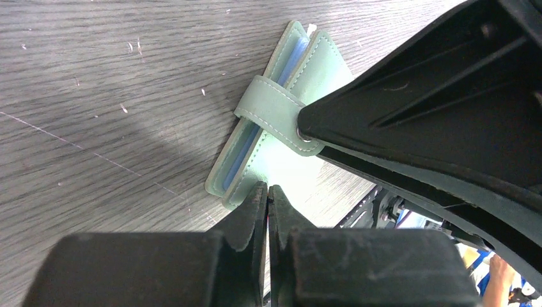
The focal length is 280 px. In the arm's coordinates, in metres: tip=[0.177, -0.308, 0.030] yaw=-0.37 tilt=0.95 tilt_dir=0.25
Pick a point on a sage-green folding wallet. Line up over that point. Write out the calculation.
Sage-green folding wallet: at (281, 162)
Going straight down, the gripper lands at: (243, 178)
Error right in the image ≈ 0.011 m
Error up in the image ≈ 0.012 m
Image right, in the arm's axes = (cos(yaw), sin(yaw)) = (cos(-0.37), sin(-0.37)) = (0.932, -0.362)
Image up, in the arm's axes = (-sin(yaw), cos(yaw)) = (0.362, 0.932)
Move = error right × image right + error up × image up = 0.011 × (0.932, -0.362) + 0.012 × (0.362, 0.932) = (0.015, 0.007) m
Target = tip + move = (0.177, -0.308) + (0.015, 0.007) = (0.192, -0.301) m
Length of the move = √(0.015² + 0.007²) = 0.017 m
Lined up before the move (within 0.02 m)? 0.017 < 0.02, so yes
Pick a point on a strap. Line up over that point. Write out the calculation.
Strap: at (268, 105)
Going straight down, the gripper lands at: (243, 178)
Error right in the image ≈ -0.003 m
Error up in the image ≈ 0.046 m
Image right, in the arm's axes = (cos(yaw), sin(yaw)) = (cos(-0.37), sin(-0.37)) = (0.932, -0.362)
Image up, in the arm's axes = (-sin(yaw), cos(yaw)) = (0.362, 0.932)
Move = error right × image right + error up × image up = -0.003 × (0.932, -0.362) + 0.046 × (0.362, 0.932) = (0.014, 0.044) m
Target = tip + move = (0.177, -0.308) + (0.014, 0.044) = (0.191, -0.264) m
Length of the move = √(0.014² + 0.044²) = 0.046 m
Lined up before the move (within 0.02 m)? 0.046 ≥ 0.02, so no
